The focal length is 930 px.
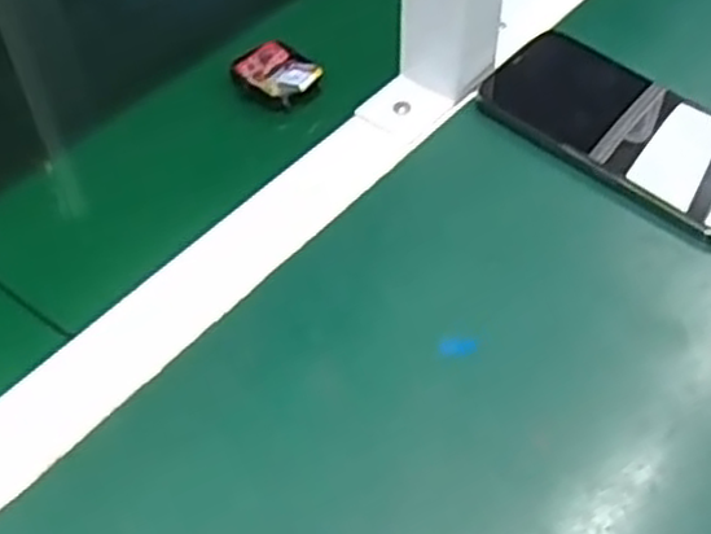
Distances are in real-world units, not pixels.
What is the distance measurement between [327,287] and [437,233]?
0.200 feet

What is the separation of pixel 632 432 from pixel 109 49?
1.964ft

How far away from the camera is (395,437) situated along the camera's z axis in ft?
1.271

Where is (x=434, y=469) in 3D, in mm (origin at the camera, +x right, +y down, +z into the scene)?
(33, 84, 380)

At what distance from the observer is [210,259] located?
0.443 m

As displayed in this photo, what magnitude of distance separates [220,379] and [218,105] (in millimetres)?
178

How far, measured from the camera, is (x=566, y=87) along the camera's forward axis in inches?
19.71

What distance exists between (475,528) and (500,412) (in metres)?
0.054

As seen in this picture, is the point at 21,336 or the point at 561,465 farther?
the point at 21,336

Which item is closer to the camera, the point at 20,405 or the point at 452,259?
the point at 20,405

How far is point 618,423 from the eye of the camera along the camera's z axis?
0.392m

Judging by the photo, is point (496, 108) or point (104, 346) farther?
point (496, 108)

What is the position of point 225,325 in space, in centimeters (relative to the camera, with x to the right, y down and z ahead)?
(-5.7, 2.7, 42.1)

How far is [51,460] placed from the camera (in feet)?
1.255

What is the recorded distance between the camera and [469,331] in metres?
0.414

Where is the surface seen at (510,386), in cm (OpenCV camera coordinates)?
(6.8, 5.2, 40.0)

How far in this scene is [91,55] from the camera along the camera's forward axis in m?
0.826

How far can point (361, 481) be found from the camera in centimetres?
37.8

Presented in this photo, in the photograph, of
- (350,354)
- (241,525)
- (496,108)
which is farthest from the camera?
(496,108)

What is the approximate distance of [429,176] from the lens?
47.7 centimetres

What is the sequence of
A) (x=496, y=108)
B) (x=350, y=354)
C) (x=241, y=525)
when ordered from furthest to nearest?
(x=496, y=108) → (x=350, y=354) → (x=241, y=525)

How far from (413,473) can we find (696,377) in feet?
0.447

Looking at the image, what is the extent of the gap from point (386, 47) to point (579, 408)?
0.242 metres
